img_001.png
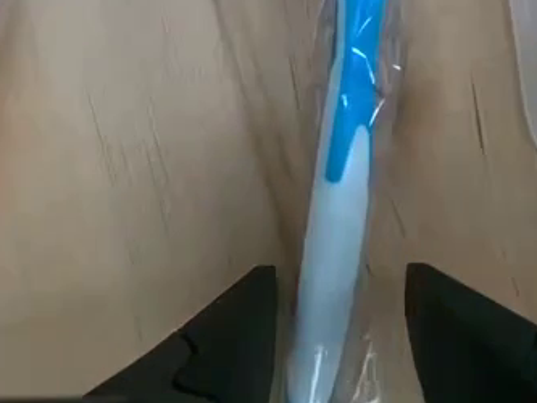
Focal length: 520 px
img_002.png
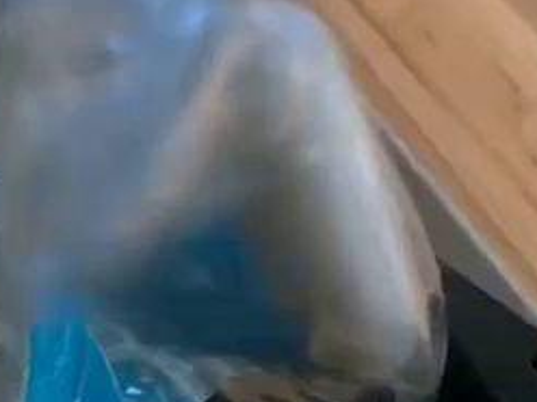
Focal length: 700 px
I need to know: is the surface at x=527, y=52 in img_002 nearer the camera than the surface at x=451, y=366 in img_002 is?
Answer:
No
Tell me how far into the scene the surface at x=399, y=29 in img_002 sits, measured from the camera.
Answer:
234 millimeters
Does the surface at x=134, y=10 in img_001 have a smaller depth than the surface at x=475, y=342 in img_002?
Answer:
No
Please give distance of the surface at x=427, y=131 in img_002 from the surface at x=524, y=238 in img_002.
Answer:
45 millimeters
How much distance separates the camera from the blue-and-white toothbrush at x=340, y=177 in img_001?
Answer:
102 millimeters
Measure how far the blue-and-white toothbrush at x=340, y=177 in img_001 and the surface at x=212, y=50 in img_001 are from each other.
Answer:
37 millimeters
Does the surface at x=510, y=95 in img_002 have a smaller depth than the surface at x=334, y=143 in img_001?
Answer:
No
